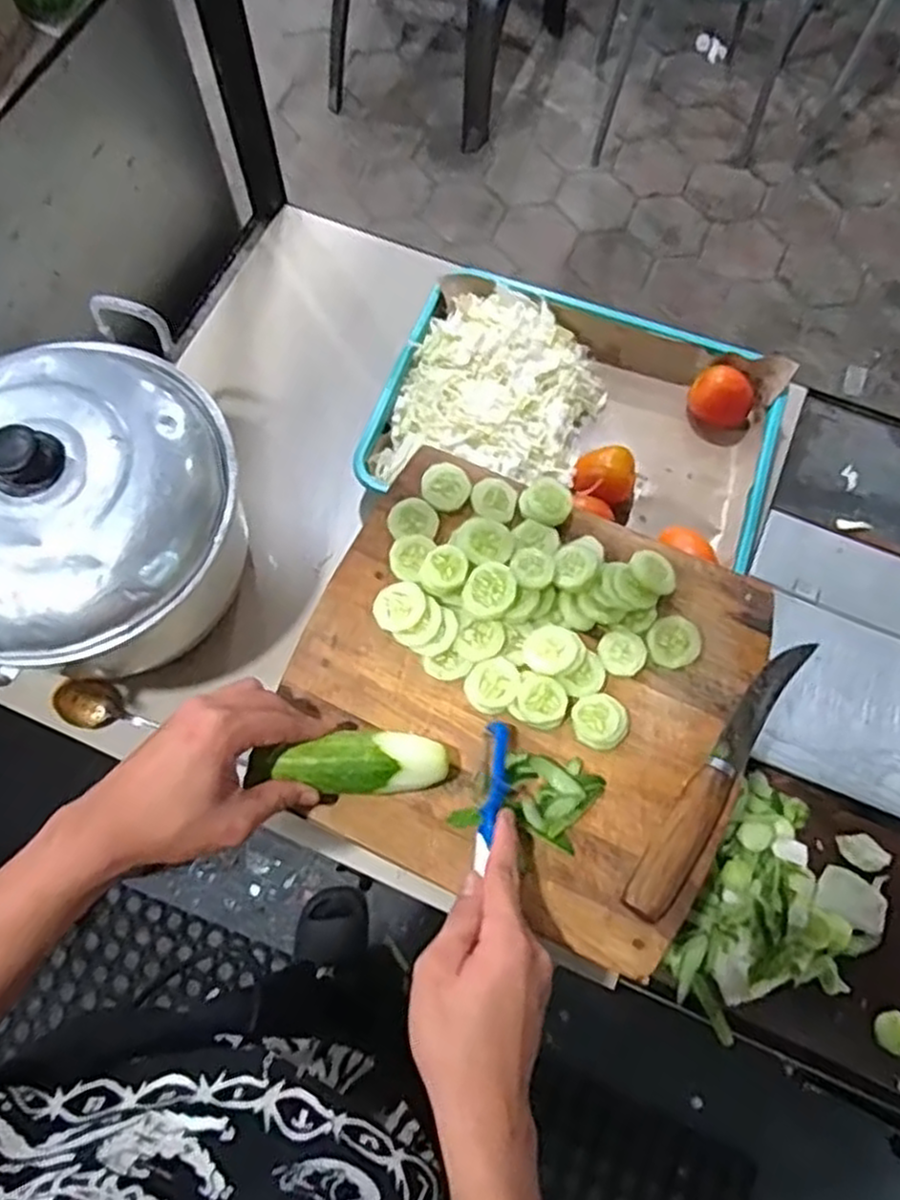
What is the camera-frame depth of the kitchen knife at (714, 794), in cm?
48.9
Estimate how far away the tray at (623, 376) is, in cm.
72.8
